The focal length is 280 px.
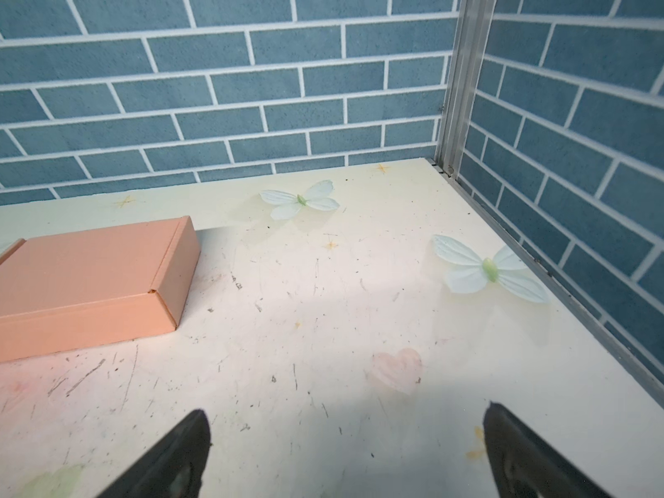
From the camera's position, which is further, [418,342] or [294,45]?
[294,45]

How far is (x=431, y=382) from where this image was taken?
190 millimetres

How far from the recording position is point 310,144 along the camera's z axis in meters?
0.474

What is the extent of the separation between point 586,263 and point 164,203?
0.513 metres

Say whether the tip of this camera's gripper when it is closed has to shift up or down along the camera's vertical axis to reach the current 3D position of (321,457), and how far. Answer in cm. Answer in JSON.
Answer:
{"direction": "down", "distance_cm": 6.0}

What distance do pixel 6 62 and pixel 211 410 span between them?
0.480 metres

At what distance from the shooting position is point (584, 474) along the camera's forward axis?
0.473 ft

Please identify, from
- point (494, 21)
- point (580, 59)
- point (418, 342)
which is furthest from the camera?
point (494, 21)

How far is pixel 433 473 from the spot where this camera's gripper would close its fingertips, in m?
0.102

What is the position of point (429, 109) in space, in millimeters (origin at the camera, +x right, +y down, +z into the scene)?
(162, -214, 466)

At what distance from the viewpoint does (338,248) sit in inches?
12.07

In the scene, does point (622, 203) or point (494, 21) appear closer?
point (622, 203)

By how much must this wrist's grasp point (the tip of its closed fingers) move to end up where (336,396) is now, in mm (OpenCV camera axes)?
(1, 39, 95)

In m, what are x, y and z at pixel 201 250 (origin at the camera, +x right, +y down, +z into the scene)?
(-0.145, 0.002, 0.320)

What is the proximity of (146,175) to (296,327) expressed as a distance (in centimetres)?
39.7

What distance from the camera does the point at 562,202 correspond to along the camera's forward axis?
0.295 m

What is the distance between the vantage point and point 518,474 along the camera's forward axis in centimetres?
7.1

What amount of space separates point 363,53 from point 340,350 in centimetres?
38.9

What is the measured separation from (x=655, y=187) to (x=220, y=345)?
361 mm

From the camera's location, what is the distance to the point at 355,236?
320 mm

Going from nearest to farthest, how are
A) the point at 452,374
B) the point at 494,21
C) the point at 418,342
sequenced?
the point at 452,374 < the point at 418,342 < the point at 494,21

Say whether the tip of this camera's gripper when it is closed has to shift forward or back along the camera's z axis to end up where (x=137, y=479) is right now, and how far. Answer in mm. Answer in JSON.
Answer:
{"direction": "back", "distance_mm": 27}

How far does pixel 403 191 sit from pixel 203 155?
1.044 ft

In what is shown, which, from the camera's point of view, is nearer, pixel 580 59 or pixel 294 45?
pixel 580 59

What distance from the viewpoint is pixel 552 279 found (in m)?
0.313

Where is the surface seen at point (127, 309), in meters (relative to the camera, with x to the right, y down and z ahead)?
(-0.155, 0.044, 0.218)

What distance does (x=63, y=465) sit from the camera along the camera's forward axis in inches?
6.63
